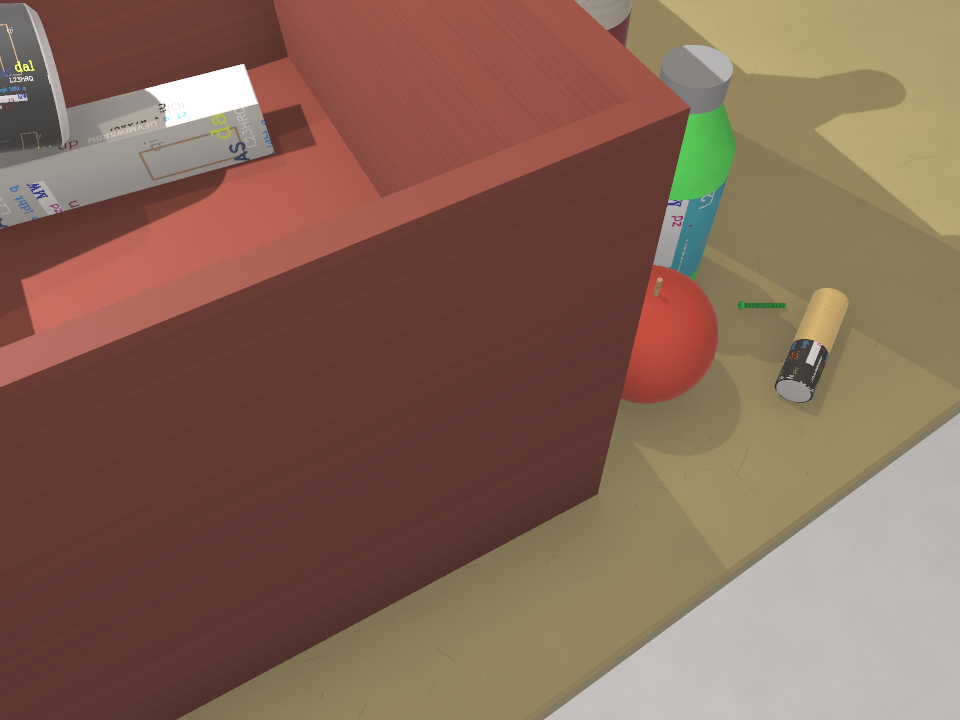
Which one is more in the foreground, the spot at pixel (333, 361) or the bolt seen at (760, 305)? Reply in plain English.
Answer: That would be the spot at pixel (333, 361).
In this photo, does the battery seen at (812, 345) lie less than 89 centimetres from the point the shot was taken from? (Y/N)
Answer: Y.
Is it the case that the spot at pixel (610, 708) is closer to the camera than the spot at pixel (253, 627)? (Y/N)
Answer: N.
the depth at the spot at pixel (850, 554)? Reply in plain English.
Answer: About 114.2 centimetres.
